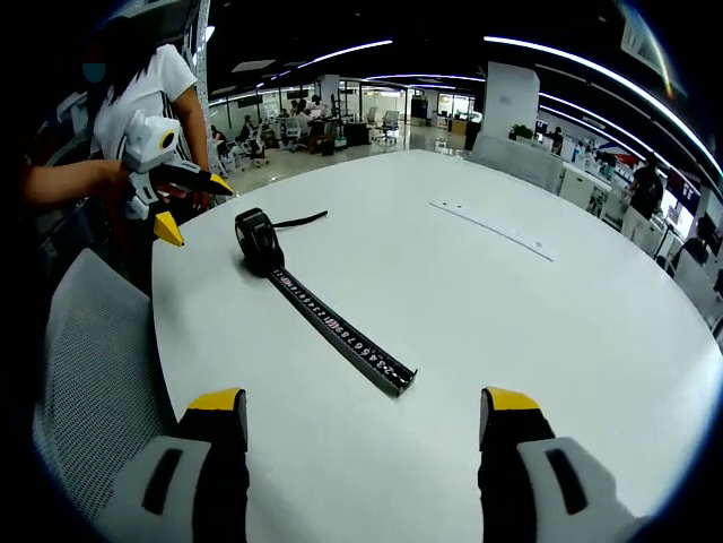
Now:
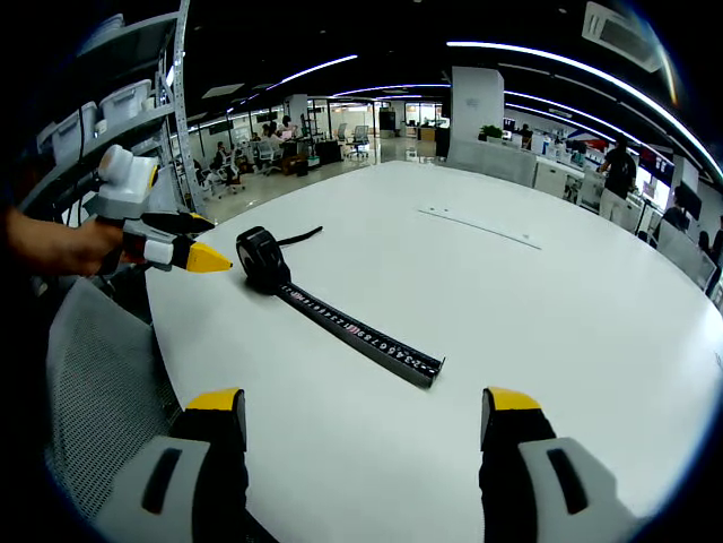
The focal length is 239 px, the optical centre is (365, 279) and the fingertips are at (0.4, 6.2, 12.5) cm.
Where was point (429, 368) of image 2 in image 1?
[400, 377]
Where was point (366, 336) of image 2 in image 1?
[344, 333]
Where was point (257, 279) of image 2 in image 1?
[251, 261]
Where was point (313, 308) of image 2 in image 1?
[299, 296]
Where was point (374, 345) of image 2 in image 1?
[349, 344]
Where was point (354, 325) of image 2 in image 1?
[334, 319]
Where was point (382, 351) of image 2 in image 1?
[356, 351]
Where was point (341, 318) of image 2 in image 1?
[323, 310]
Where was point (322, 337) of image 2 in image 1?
[303, 328]
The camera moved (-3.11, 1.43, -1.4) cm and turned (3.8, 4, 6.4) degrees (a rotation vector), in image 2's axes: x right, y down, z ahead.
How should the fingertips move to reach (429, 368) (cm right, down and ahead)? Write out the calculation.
In image 1: (400, 377)
Lens distortion: small
With the camera's turn undone = (400, 377) rotated by (-3.8, -4, -6.4) degrees = (396, 391)
Shift in x = 396 − 429 = -33 px
Pixels from centre = 396 − 365 = 31 px
Depth = (focal length × move right − pixels from centre × move ahead) / shift = (239 × (-3.11) − 31 × (-1.4)) / (-33) = (-743.29 − (-43.4)) / (-33) = -699.89 / (-33) = 21.2 cm
Right of the camera ≈ 6.1 cm
Down from the camera ≈ 8.5 cm
From the fingertips = (right, down, depth) − fingertips = (6.1, 8.5, 21.2) − (0.4, 6.2, 12.5) = (5.7, 2.3, 8.7) cm
Would the fingertips close on that exact spot? no
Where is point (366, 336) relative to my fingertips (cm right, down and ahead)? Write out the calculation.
In image 1: (344, 333)
Lens distortion: small
With the camera's turn undone = (344, 333) rotated by (-3.8, -4, -6.4) degrees = (334, 353)
Shift in x = 334 − 366 = -32 px
Pixels from centre = 334 − 365 = -31 px
Depth = (focal length × move right − pixels from centre × move ahead) / shift = (239 × (-3.11) − (-31) × (-1.4)) / (-32) = (-743.29 − 43.4) / (-32) = -786.69 / (-32) = 24.6 cm
Right of the camera = (x − centre x) × depth / focal length = (366 − 365) × 24.6 / 239 = 0.1 cm
Down from the camera = (y − centre y) × depth / focal length = (336 − 279) × 24.6 / 239 = 5.9 cm
From the fingertips = (right, down, depth) − fingertips = (0.1, 5.9, 24.6) − (0.4, 6.2, 12.5) = (-0.3, -0.3, 12.1) cm
Would the fingertips close on that exact spot? no
